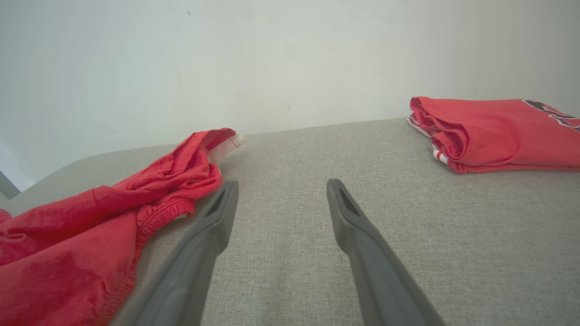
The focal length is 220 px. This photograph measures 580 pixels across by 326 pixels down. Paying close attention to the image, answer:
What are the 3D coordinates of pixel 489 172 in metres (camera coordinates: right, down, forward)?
(0.209, -0.009, 0.226)

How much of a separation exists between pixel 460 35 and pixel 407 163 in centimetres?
38.5

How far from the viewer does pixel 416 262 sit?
0.544 feet

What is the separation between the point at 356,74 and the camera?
19.75 inches

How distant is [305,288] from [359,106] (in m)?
0.484

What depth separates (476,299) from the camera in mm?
140

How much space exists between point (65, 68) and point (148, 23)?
32.4 centimetres

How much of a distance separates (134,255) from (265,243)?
12.3 cm

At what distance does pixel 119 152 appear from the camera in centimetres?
50.0

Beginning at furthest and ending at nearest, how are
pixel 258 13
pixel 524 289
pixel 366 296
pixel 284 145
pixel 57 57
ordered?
pixel 57 57
pixel 258 13
pixel 284 145
pixel 524 289
pixel 366 296

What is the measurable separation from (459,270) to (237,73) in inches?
22.19

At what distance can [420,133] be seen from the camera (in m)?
0.324

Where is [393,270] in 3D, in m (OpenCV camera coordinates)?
(0.030, 0.027, 0.064)

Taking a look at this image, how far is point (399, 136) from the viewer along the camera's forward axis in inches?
12.86

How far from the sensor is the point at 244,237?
211mm

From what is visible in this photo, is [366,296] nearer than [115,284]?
Yes

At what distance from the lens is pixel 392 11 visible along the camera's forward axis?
42.9 centimetres

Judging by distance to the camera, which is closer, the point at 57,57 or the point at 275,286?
the point at 275,286

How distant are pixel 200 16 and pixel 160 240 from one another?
1.655 feet

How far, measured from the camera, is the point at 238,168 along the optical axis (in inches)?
12.54

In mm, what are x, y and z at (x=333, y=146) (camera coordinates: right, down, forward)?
(63, -51, 327)

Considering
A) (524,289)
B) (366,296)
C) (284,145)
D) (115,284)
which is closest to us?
(366,296)

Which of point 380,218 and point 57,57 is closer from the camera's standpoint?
point 380,218
